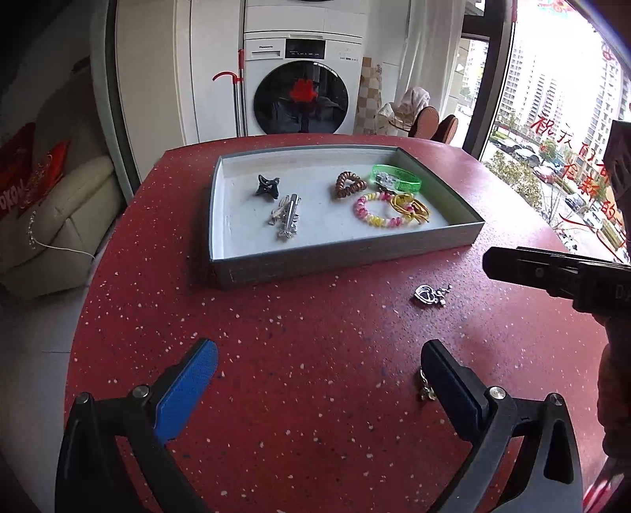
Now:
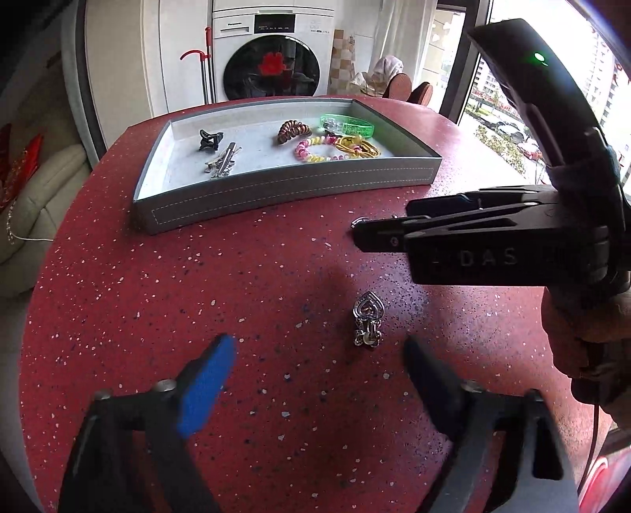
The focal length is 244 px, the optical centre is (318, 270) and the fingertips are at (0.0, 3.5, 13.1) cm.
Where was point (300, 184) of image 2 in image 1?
[367, 251]
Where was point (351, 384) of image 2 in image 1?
[418, 430]
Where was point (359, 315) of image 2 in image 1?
[425, 375]
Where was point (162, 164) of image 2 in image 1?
[221, 210]
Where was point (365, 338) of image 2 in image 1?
[430, 394]
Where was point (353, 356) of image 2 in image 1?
[420, 408]
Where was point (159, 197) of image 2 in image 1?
[239, 259]
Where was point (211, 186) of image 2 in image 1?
[290, 253]
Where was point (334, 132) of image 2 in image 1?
[386, 187]
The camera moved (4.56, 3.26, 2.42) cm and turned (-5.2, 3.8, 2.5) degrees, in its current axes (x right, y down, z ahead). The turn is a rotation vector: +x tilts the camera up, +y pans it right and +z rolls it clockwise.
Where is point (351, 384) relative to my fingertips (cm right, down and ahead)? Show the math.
Match in image 1: (418, 430)
Lens distortion: too large to triangulate
Estimated depth ≈ 11.9 cm
Right of the camera ≈ 1.8 cm
Down from the camera ≈ 6.1 cm
From the fingertips = (right, down, depth) − fingertips = (1.8, 6.1, 11.9) − (0.0, 3.5, 13.1) = (1.8, 2.6, -1.2) cm
Between the fingers? no
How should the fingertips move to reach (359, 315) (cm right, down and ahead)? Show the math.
Match in image 1: (425, 375)
Lens distortion: too large to triangulate
Estimated depth ≈ 13.7 cm
Right of the camera = (x − centre x) × depth ÷ focal length = (359 − 318) × 13.7 ÷ 244 = 2.3 cm
Down from the camera = (y − centre y) × depth ÷ focal length = (315 − 270) × 13.7 ÷ 244 = 2.5 cm
From the fingertips = (right, down, depth) − fingertips = (2.3, 2.5, 13.7) − (0.0, 3.5, 13.1) = (2.3, -1.0, 0.6) cm
Between the fingers? maybe
